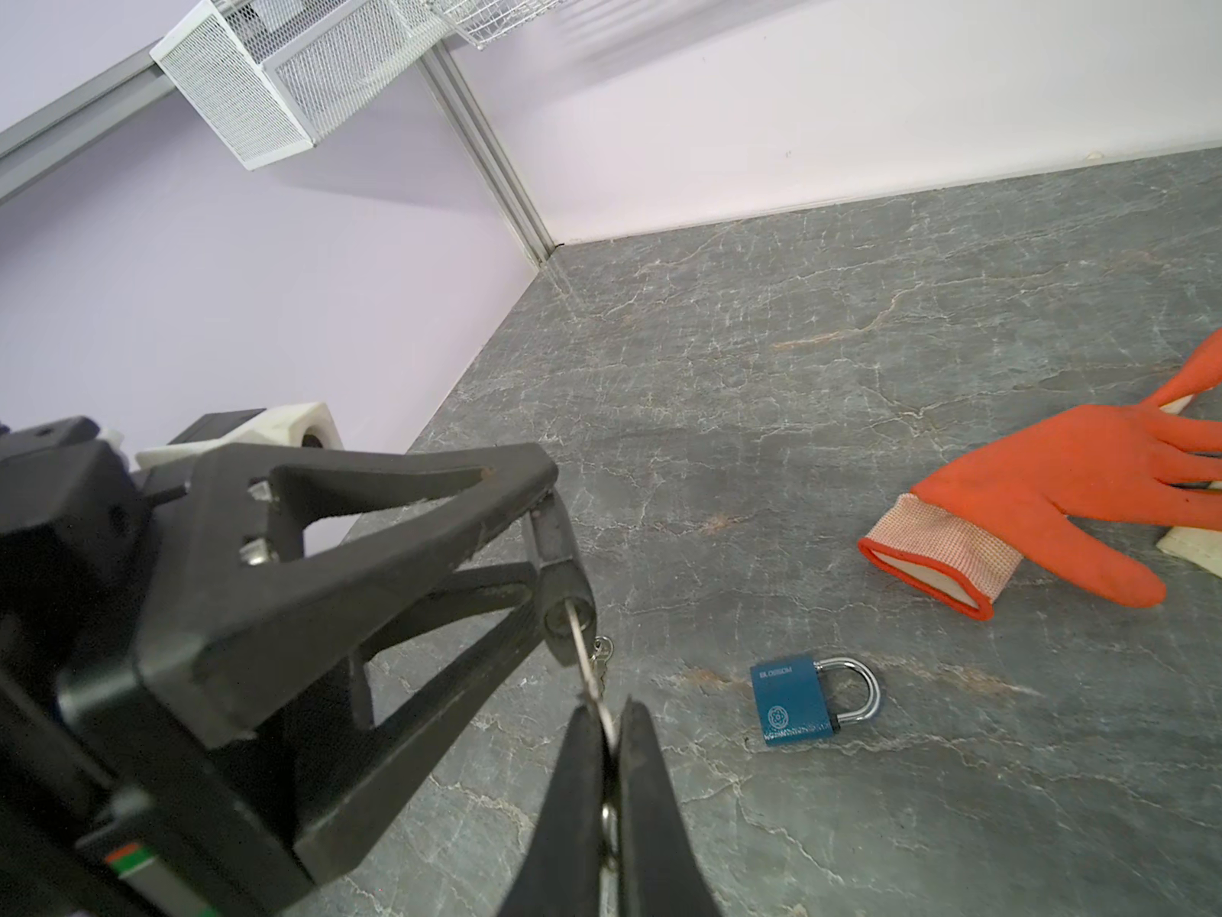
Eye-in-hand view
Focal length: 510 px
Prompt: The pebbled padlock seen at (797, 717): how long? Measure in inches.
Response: 2.4 in.

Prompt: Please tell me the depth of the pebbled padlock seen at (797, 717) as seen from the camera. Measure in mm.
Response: 264 mm.

